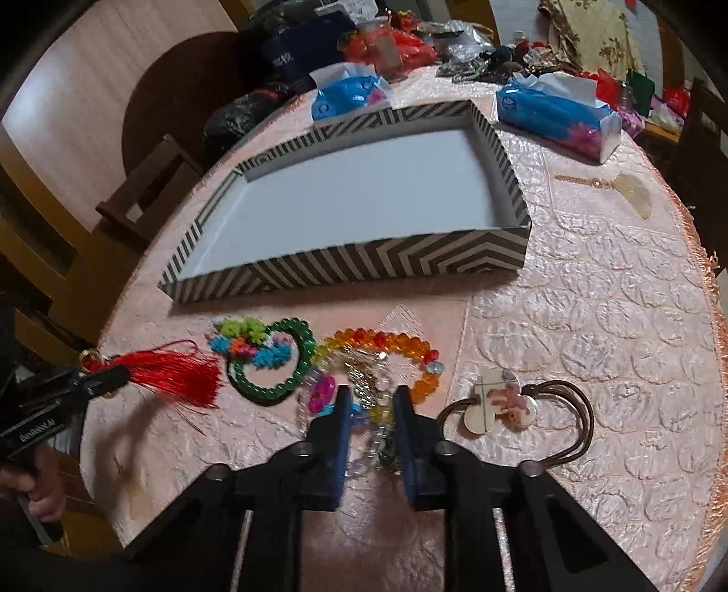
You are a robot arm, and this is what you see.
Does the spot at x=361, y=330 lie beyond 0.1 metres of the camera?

Yes

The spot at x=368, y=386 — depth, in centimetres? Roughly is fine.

Around 15 centimetres

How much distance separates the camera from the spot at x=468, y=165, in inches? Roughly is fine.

Around 8 inches

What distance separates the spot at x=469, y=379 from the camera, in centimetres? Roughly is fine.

Around 13 centimetres

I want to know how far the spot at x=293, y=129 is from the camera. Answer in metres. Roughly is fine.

Around 0.44 metres

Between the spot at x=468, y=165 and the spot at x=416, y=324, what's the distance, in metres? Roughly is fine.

Around 0.16 metres

